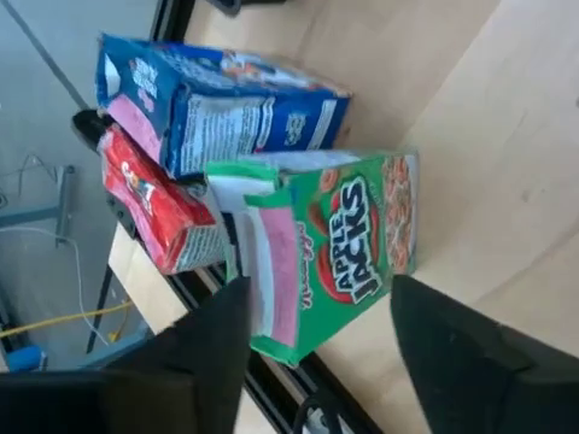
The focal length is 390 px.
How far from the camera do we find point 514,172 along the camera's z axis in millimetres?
192

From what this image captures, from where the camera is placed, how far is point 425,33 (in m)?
0.204

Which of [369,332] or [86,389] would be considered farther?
[369,332]

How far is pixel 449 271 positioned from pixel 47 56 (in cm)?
297.4

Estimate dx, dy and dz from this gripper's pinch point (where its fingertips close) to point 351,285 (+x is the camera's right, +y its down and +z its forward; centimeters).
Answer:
(1.8, 0.9, 5.5)

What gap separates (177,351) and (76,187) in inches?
113.16

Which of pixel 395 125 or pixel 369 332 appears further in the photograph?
pixel 369 332

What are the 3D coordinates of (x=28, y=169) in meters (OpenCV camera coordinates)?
(-2.142, -0.391, 3.144)

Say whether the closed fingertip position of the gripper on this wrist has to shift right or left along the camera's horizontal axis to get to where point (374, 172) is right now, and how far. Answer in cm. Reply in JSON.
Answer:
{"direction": "right", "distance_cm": 2.8}

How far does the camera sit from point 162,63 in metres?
0.173

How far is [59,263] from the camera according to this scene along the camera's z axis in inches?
123.88

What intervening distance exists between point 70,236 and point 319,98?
3112 mm

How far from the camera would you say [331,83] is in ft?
0.796

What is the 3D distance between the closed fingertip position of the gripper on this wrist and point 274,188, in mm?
36

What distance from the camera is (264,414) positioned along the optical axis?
1.146 feet

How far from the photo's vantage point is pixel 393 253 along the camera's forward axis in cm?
20.3

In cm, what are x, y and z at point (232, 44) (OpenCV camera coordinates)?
(-4.3, -13.1, 29.5)

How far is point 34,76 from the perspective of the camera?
2.671 m

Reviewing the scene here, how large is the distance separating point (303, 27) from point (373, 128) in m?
0.082

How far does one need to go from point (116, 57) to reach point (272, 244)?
133 mm

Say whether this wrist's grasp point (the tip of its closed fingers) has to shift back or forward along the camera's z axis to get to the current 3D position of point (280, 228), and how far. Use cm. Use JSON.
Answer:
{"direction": "forward", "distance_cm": 1.9}

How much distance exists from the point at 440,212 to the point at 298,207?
125 mm

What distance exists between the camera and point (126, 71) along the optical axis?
19.1 cm

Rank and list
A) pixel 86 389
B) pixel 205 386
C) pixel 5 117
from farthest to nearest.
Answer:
pixel 5 117
pixel 205 386
pixel 86 389

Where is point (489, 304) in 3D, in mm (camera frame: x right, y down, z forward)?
(109, 48, 214)

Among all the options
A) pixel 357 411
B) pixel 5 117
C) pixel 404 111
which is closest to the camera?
pixel 404 111
